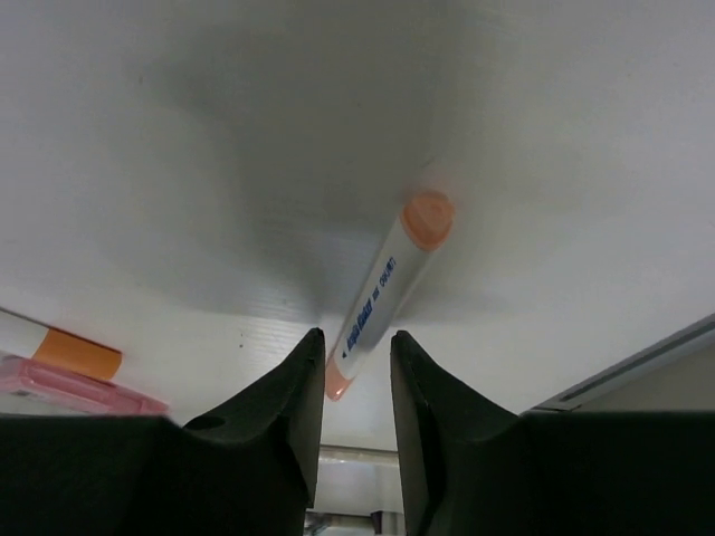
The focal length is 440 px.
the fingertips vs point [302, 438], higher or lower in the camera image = higher
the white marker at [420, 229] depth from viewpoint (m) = 0.099
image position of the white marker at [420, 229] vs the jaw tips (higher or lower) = higher
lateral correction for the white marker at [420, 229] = right
